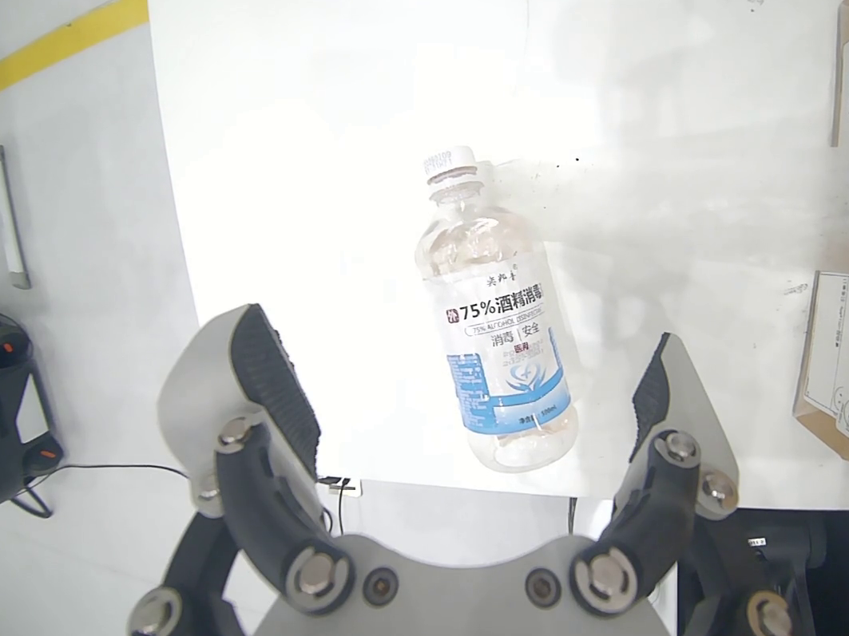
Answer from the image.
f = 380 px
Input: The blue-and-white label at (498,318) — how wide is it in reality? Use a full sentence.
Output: A grasp on the blue-and-white label at (498,318) requires a jaw opening of about 5.7cm.
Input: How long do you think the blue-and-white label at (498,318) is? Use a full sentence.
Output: Measured along its longest side, the blue-and-white label at (498,318) is about 8.9cm.
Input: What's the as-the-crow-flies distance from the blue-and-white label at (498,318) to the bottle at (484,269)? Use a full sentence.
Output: The bottle at (484,269) lies at a distance from the blue-and-white label at (498,318) of about 2.5cm.
